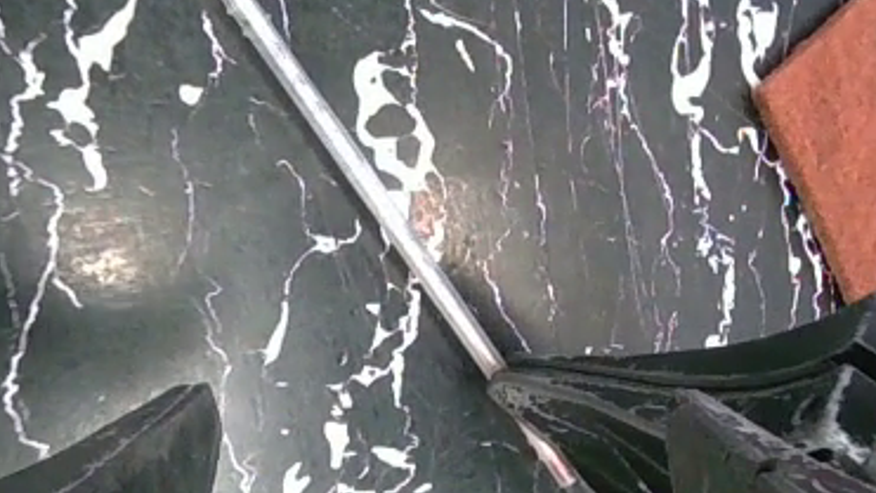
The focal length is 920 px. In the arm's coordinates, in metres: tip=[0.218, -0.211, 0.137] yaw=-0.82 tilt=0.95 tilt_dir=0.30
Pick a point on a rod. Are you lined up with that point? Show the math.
Rod: at (362, 175)
Going straight down, the gripper lands at: (200, 340)
Gap right in the picture ~ 0.049 m
Gap up in the picture ~ 0.048 m
Picture right, in the arm's axes = (cos(yaw), sin(yaw)) = (cos(-0.82), sin(-0.82)) = (0.682, -0.731)
Picture up, in the arm's axes = (-sin(yaw), cos(yaw)) = (0.731, 0.682)
Move = gap right * picture right + gap up * picture up = 0.049 * (0.682, -0.731) + 0.048 * (0.731, 0.682) = (0.069, -0.003) m
New position = tip + move = (0.218, -0.211) + (0.069, -0.003) = (0.287, -0.214) m
Distance to move = sqrt(0.069**2 + (-0.003)**2) = 0.069 m
Lined up (within 0.02 m)? 0.069 >= 0.02, so no
